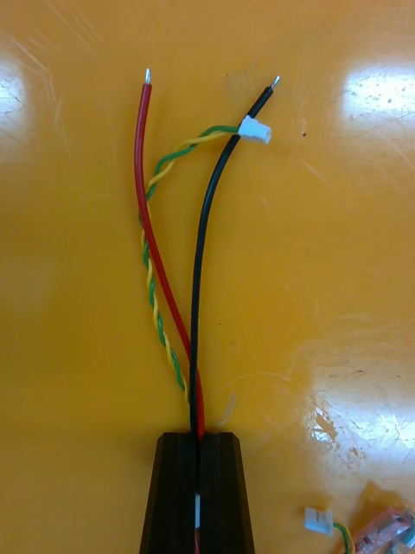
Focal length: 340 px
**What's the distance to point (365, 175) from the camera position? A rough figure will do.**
approx. 0.08 m

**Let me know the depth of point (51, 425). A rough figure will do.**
approx. 0.10 m

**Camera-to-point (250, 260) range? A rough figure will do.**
approx. 0.09 m

